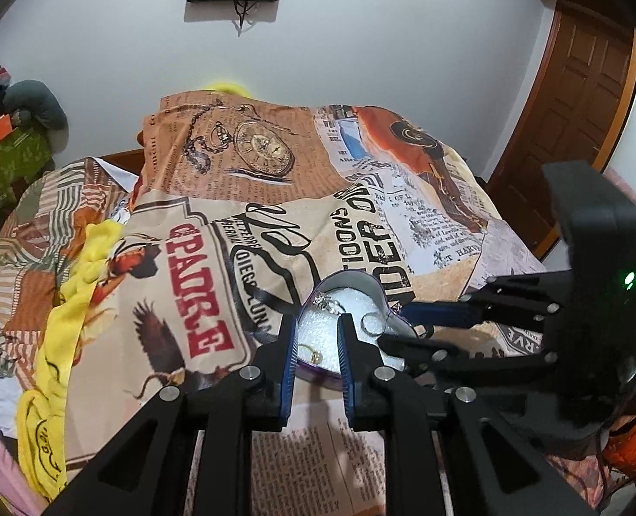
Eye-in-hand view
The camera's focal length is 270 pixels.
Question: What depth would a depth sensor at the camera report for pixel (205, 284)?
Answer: 21 cm.

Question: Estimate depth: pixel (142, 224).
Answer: 32 cm.

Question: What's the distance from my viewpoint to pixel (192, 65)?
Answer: 88 cm.

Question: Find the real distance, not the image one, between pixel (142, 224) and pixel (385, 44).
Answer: 141 cm.

